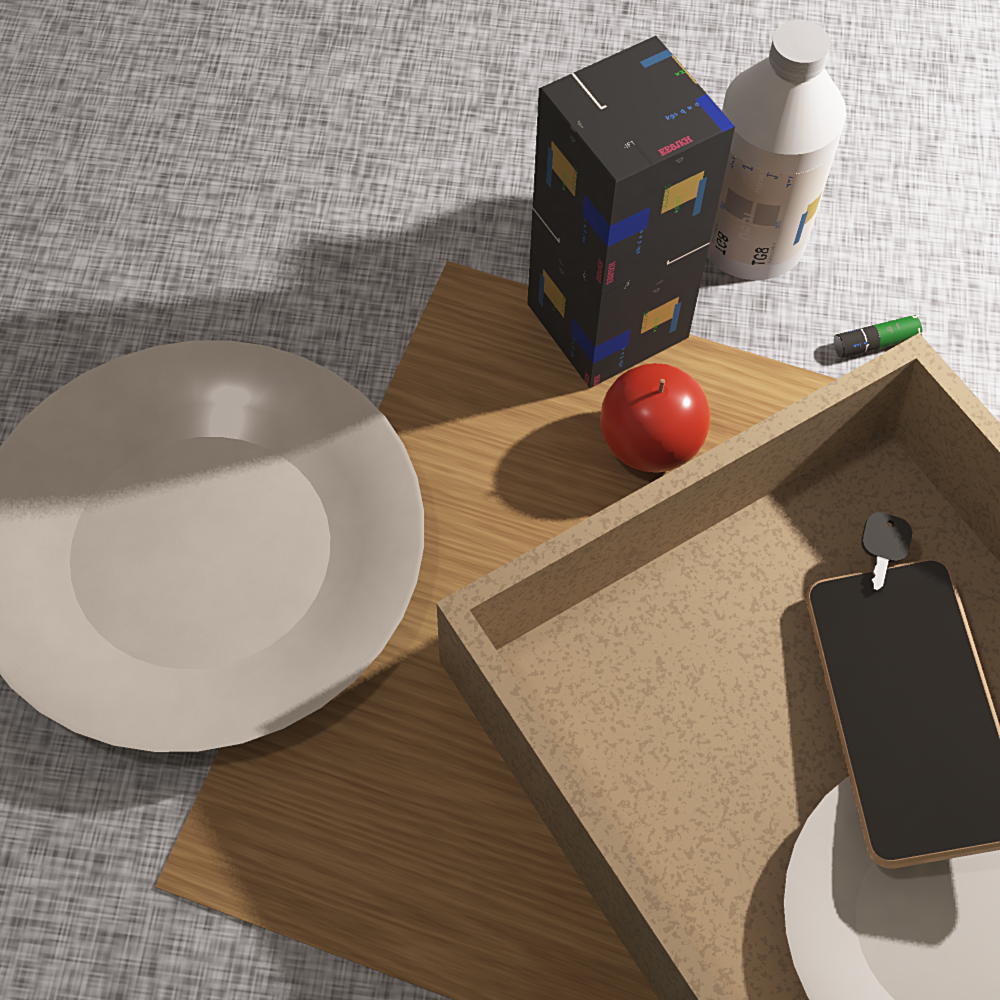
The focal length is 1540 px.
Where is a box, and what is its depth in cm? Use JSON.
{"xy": [623, 207], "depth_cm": 74.8}
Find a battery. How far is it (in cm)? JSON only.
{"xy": [876, 336], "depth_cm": 89.4}
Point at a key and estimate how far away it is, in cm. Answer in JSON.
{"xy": [885, 543], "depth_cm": 81.0}
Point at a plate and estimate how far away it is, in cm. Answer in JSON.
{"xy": [201, 545], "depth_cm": 83.3}
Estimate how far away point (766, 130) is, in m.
0.82
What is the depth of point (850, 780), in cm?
75.8
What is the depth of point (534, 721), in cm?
71.4
